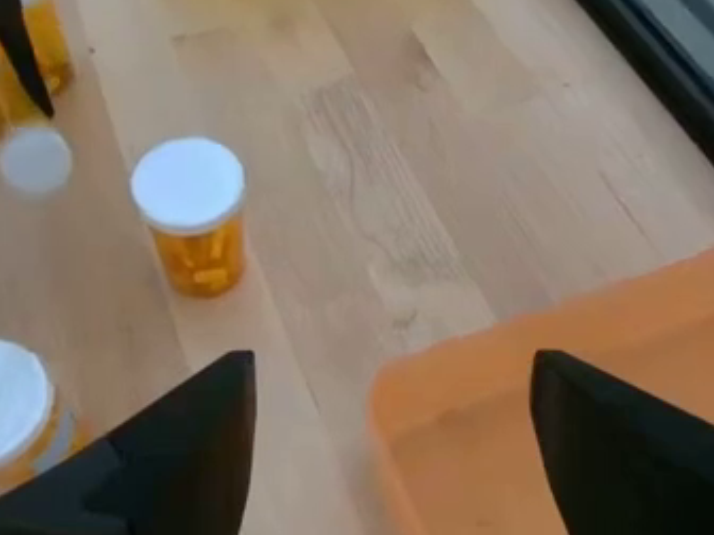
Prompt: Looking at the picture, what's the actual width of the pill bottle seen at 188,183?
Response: 3.7 centimetres.

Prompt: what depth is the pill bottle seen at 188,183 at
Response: 27.3 centimetres.

